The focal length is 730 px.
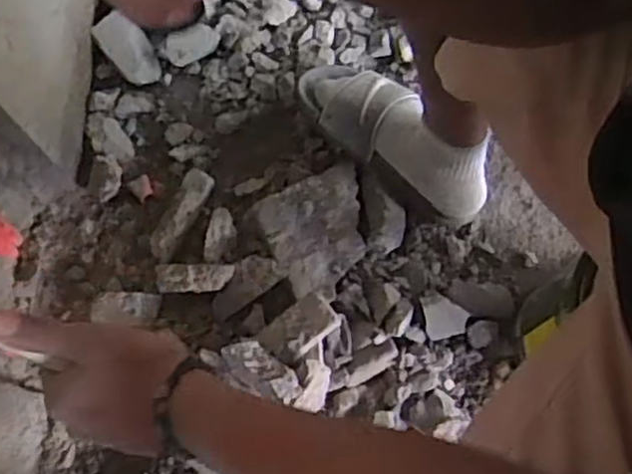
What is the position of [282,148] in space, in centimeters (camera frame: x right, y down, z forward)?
(-4.3, -11.2, 92.5)

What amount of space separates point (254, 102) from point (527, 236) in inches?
15.09

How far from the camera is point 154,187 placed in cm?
90.4

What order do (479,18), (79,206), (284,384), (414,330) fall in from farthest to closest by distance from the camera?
(79,206) → (414,330) → (284,384) → (479,18)

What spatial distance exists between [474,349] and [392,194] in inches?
7.98

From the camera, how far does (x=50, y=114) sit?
2.687 feet

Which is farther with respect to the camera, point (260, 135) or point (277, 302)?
point (260, 135)

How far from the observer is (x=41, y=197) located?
0.893 meters

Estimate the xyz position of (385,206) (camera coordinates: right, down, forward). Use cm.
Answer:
(8.1, -3.6, 85.0)

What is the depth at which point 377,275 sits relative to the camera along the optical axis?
2.749 ft

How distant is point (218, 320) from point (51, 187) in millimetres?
265

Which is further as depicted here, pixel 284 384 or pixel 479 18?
pixel 284 384

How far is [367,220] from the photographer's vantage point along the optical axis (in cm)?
84.9

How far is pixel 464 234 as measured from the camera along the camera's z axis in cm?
86.2

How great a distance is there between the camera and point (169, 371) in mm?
414

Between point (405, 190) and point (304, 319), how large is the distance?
0.677ft

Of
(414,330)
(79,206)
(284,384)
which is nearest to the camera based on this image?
(284,384)

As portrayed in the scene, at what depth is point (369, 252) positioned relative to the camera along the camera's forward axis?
84.5 centimetres

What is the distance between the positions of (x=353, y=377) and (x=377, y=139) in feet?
0.875

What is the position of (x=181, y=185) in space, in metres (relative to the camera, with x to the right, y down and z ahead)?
(-0.163, -0.062, 0.880)

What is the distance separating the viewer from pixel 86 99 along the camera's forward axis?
0.929m

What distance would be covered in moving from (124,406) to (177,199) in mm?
484
